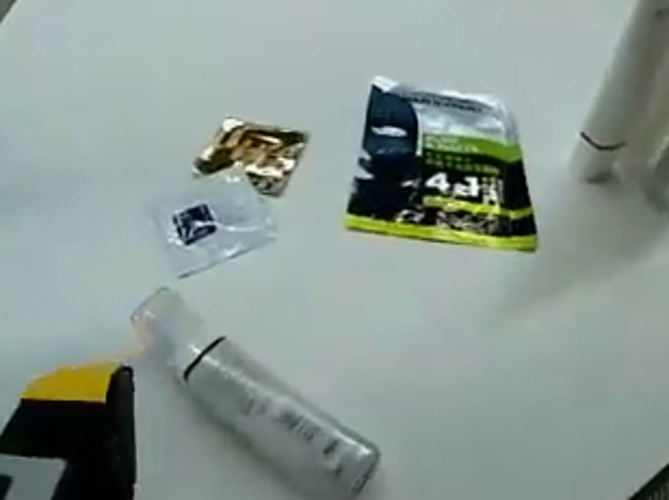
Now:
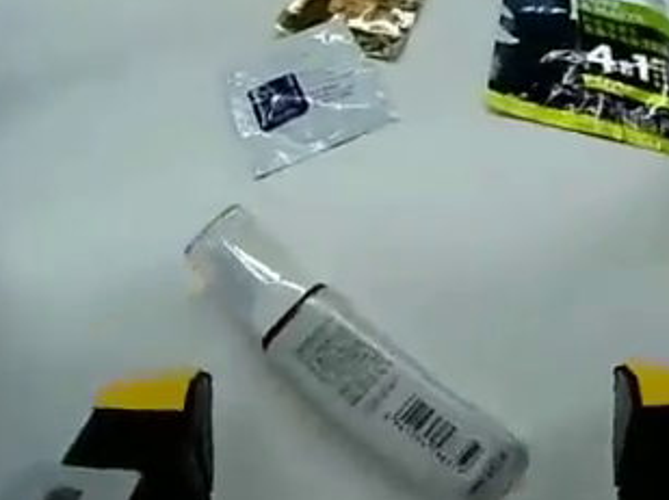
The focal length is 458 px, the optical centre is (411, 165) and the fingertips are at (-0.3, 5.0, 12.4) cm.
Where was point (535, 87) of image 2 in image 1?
[384, 209]
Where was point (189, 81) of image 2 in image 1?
[128, 206]
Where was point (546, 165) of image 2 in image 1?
[391, 266]
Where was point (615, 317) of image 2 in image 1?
[444, 371]
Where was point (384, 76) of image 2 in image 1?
[271, 207]
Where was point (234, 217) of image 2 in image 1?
[164, 296]
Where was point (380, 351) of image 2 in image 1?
[266, 380]
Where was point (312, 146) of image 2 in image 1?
[219, 255]
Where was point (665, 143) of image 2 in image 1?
[491, 240]
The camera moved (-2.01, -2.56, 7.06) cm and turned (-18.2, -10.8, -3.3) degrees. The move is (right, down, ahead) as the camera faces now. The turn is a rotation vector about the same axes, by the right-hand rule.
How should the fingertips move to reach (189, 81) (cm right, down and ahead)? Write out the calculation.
In image 1: (128, 206)
Lens distortion: too large to triangulate
Estimated depth ~ 19.9 cm
Right of the camera ~ -10.7 cm
Down from the camera ~ -4.1 cm
From the fingertips = (right, down, depth) - fingertips = (-10.7, -4.1, 19.9) - (-0.3, 5.0, 12.4) = (-10.4, -9.1, 7.5) cm
Would the fingertips close on that exact spot? no
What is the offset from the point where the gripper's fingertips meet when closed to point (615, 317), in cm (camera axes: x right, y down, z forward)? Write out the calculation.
In image 1: (444, 371)
Lens distortion: large, but it has little effect on this depth
With the camera's turn undone = (444, 371) rotated by (18.2, 10.8, 3.3) degrees = (520, 220)
Disparity in y = 220 - 317 = -97 px
Pixels from centre = 220 - 165 = 55 px
Depth = (focal length * move down - pixels from centre * move ahead) / disparity = (458 * (-2.56) - 55 * 7.06) / (-97) = (-1172.48 - 388.3) / (-97) = -1560.78 / (-97) = 16.1 cm
Right of the camera ~ 8.1 cm
Down from the camera ~ 6.0 cm
From the fingertips = (right, down, depth) - fingertips = (8.1, 6.0, 16.1) - (-0.3, 5.0, 12.4) = (8.4, 1.0, 3.7) cm
Would the fingertips close on that exact spot? no
